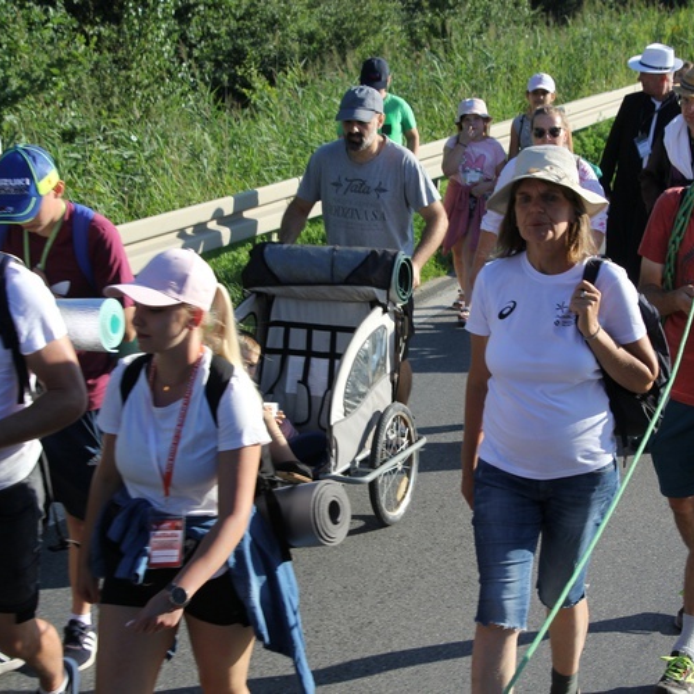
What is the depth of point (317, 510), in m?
3.69
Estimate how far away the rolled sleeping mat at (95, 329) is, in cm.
432.4
